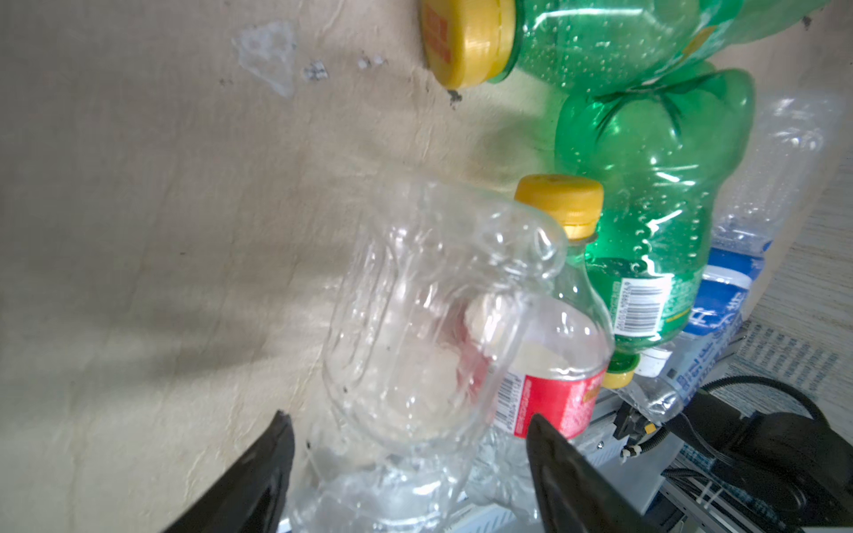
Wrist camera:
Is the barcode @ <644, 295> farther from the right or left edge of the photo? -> left
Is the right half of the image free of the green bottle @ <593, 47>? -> no
